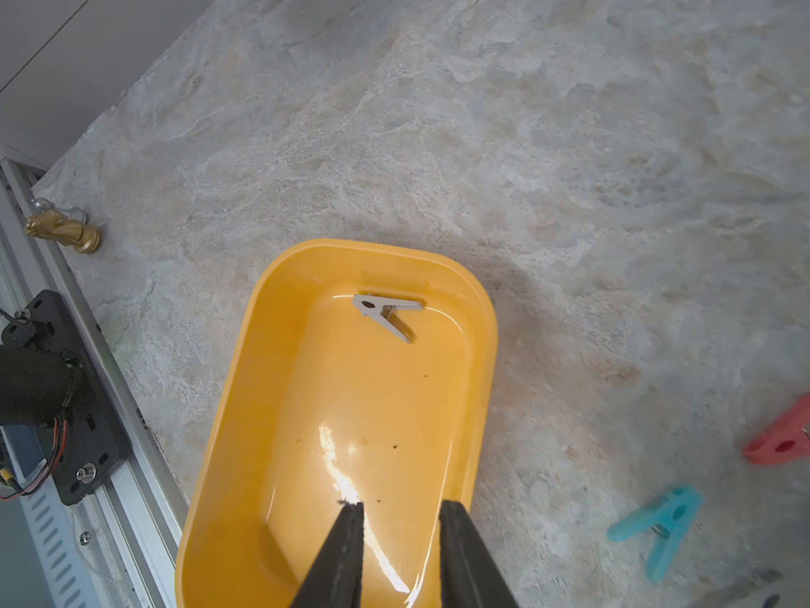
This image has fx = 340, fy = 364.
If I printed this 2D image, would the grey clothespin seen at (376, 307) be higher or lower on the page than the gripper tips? higher
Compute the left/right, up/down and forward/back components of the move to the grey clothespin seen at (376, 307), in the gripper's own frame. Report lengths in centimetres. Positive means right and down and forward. (-2.2, 2.3, 18.0)
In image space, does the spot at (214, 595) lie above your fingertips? no
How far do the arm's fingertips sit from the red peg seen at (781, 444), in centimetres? 24.4
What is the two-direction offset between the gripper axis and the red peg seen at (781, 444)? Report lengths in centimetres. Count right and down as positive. (22.0, 6.0)
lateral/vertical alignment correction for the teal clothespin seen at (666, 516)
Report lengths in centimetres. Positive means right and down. (15.6, 9.9)
